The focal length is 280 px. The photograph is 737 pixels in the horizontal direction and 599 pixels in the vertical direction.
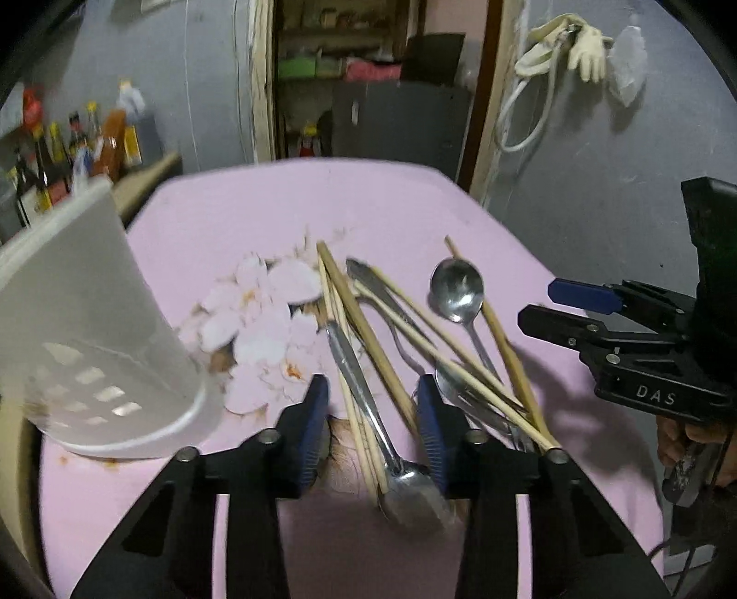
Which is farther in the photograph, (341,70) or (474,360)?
(341,70)

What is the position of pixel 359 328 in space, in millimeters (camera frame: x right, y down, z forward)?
(-7, 11, 168)

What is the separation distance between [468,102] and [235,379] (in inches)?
52.01

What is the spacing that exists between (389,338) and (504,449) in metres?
0.109

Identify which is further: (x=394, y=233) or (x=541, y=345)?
(x=394, y=233)

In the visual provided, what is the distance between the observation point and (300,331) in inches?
6.70

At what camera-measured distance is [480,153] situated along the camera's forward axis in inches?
31.40

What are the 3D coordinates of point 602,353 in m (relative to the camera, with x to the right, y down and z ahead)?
(0.102, 0.019, 0.092)

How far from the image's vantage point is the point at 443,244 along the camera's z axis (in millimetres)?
248

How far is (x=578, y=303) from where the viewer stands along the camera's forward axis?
0.514 feet

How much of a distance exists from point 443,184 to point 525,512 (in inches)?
14.84

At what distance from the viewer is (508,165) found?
2.546 ft

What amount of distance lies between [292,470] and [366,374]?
8.9 centimetres

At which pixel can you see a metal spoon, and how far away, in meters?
(456, 290), 0.178 meters

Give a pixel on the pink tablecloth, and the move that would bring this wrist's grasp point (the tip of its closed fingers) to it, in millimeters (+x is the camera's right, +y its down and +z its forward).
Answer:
(277, 207), offset (-98, -143, 143)

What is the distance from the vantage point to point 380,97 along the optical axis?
0.851 m

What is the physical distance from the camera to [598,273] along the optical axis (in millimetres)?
585

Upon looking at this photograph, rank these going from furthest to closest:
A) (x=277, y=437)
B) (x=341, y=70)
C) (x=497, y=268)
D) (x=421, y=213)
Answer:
(x=341, y=70)
(x=421, y=213)
(x=497, y=268)
(x=277, y=437)

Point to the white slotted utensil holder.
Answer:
[83,331]

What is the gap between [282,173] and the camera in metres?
0.336
